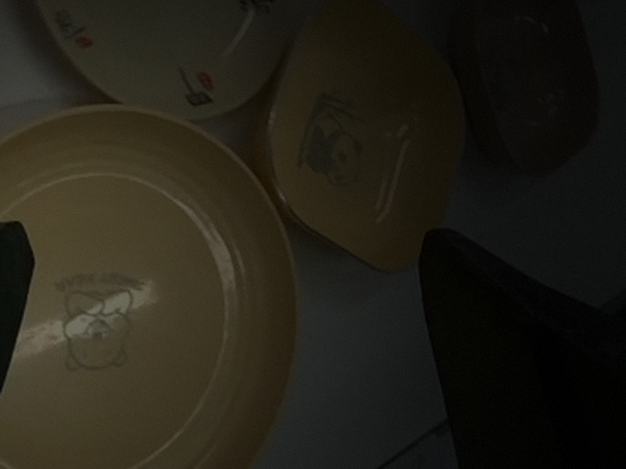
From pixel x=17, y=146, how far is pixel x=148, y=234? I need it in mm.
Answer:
82
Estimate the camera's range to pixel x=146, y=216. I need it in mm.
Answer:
344
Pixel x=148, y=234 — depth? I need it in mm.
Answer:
345
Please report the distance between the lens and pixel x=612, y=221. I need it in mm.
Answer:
667
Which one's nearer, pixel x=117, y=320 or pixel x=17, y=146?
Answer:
pixel x=17, y=146
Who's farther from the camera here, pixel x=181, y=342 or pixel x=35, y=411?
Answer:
pixel x=181, y=342
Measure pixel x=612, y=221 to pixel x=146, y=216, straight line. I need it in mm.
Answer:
475
